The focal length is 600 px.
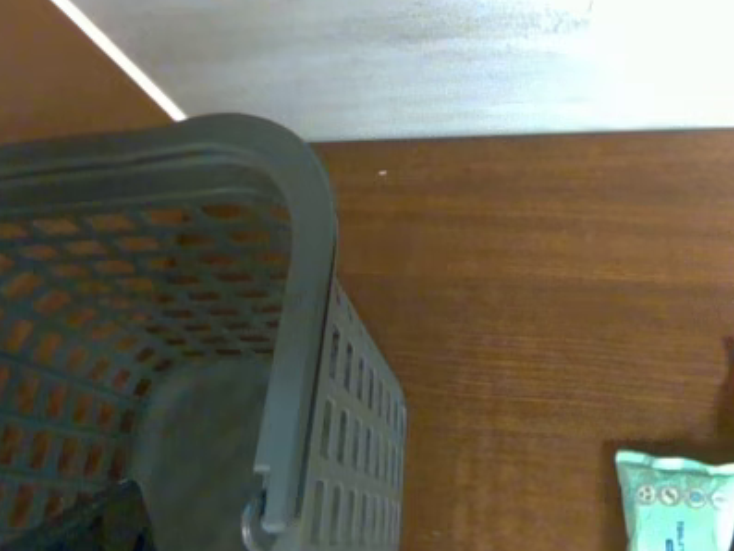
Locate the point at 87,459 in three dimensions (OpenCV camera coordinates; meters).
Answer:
(-0.208, 0.139, 0.477)

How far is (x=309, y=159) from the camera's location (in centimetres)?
25.2

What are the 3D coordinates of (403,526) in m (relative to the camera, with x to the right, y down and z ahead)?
(0.029, 0.192, 0.453)

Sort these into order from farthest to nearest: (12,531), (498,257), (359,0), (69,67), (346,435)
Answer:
(69,67), (498,257), (359,0), (12,531), (346,435)

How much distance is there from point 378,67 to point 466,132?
4.35 inches

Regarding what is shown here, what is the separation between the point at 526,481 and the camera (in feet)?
1.423

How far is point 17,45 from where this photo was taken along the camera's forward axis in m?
0.523

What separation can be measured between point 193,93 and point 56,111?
127 millimetres

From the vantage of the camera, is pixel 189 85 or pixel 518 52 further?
pixel 189 85

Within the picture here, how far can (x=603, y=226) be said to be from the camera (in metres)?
0.499

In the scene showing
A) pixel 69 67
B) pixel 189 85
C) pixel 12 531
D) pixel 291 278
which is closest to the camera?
pixel 291 278

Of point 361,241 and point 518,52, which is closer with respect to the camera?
point 518,52

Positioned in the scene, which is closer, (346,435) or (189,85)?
(346,435)

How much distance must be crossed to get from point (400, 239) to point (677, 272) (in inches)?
9.68

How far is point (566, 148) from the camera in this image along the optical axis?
0.545 meters

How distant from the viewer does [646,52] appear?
17.78 inches

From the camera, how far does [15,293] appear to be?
418mm

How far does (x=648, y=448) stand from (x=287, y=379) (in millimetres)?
320

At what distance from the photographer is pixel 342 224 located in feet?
1.954

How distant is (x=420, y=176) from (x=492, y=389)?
22.6 centimetres

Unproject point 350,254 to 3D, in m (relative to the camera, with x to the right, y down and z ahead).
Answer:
(-0.014, -0.020, 0.577)

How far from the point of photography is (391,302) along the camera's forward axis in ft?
1.772

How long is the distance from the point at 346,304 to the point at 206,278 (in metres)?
0.130
